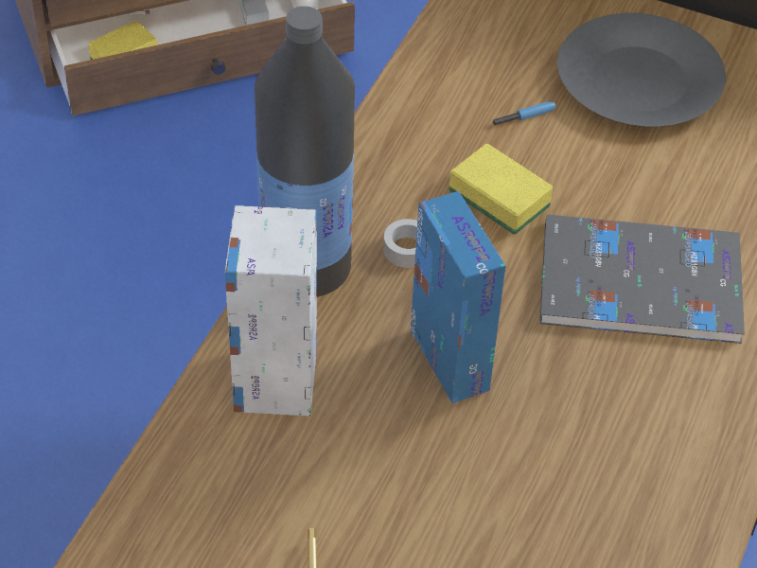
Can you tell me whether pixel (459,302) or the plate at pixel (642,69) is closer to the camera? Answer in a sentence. In the comparison between pixel (459,302) and the plate at pixel (642,69), the closer to the camera is pixel (459,302).
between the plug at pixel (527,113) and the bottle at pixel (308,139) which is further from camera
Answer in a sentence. Out of the plug at pixel (527,113) and the bottle at pixel (308,139), the one further from the camera is the plug.
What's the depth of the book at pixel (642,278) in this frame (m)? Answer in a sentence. From the viewpoint of this photo, the book at pixel (642,278) is 1.61 meters away.
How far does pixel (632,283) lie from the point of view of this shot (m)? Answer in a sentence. In this image, the depth of pixel (632,283) is roughly 1.61 meters.
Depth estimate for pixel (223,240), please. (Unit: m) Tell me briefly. The z-distance from the camera to pixel (223,240) is 2.93 meters.
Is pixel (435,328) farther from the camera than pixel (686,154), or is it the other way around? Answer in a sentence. In terms of distance to the camera, between pixel (435,328) and pixel (686,154) the larger belongs to pixel (686,154).
